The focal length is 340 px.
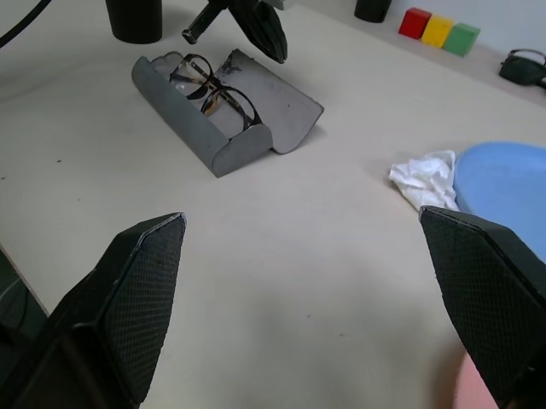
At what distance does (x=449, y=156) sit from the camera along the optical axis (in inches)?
11.39

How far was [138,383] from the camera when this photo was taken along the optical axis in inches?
2.63

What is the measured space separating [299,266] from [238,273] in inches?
1.54

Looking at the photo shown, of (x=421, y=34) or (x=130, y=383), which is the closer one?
(x=130, y=383)

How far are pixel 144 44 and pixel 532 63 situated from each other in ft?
2.006

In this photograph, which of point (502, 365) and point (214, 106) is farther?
point (214, 106)

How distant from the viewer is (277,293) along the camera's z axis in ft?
0.648

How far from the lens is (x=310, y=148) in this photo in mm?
311

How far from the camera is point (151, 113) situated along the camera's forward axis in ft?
1.029

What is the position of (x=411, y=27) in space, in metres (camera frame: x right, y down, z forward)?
(0.267, -0.339, 0.636)

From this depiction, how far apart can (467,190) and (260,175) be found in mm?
178

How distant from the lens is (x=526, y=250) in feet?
0.221

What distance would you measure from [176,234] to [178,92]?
0.234 m

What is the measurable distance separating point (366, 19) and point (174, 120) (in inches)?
21.90

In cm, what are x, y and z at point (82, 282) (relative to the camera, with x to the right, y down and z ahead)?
(-3.6, 1.5, 6.3)

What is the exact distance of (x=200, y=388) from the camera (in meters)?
0.153

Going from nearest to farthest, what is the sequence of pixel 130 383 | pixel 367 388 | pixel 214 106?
pixel 130 383
pixel 367 388
pixel 214 106

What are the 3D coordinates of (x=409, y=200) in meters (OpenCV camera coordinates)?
(0.114, -0.003, 0.278)

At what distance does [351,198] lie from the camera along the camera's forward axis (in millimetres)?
269

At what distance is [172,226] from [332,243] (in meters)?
0.158

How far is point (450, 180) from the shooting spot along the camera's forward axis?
0.282 metres

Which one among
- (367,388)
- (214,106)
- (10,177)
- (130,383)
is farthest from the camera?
(214,106)

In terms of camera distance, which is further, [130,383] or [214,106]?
[214,106]
